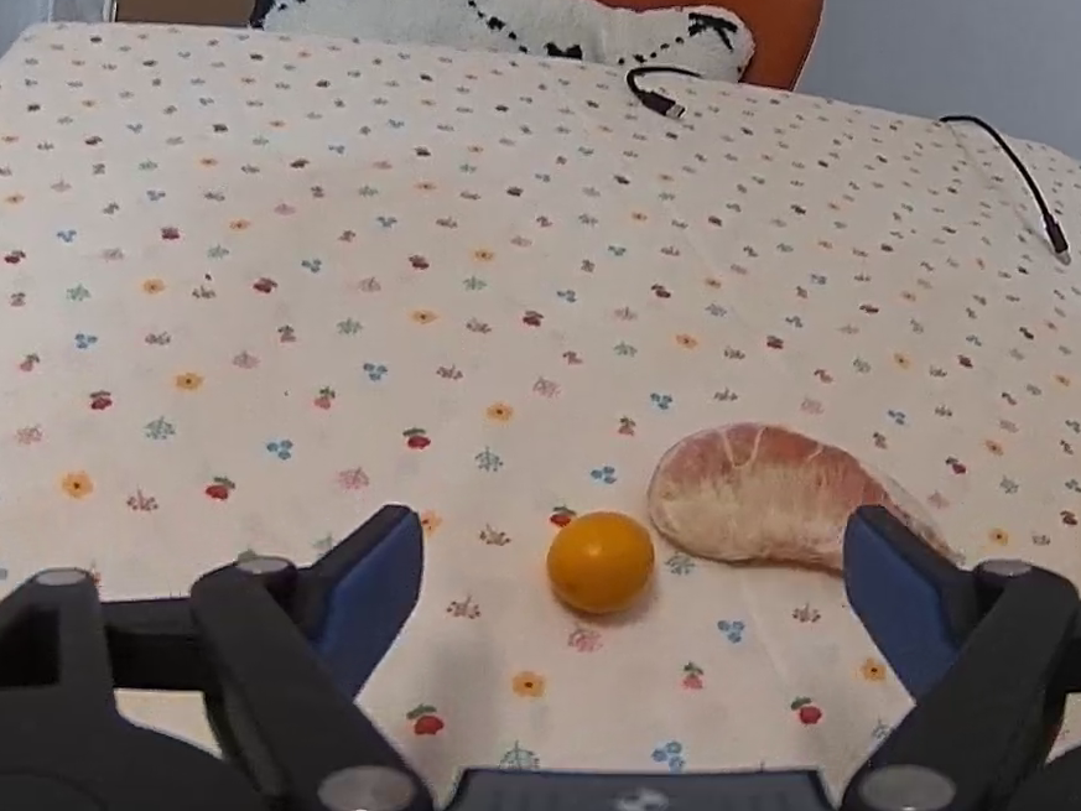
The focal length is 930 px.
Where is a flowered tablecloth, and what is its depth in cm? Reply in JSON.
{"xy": [276, 268], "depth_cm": 28.4}
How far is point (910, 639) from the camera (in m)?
0.12
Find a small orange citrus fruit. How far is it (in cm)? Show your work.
Location: (599, 560)
Edge pixels: (545, 563), (655, 563)
Apparent size = 655 - 545 = 110 px
Physical size ~ 2.5 cm
Depth = focal length * physical size / apparent size = 930 * 2.5 / 110 = 21.1 cm
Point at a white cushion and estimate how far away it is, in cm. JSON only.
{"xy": [502, 14], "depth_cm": 81.0}
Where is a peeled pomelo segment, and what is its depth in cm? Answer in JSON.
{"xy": [777, 493], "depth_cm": 23.7}
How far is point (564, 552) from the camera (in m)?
0.20
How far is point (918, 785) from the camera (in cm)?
6.0
